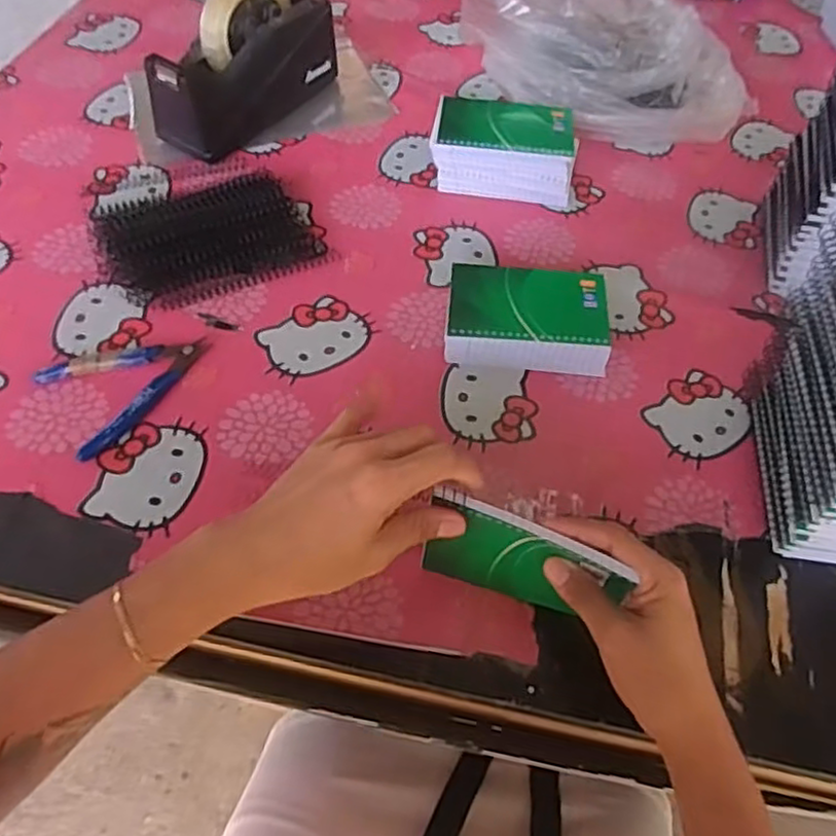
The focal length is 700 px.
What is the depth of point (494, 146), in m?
0.66
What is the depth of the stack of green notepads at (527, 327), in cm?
57.6
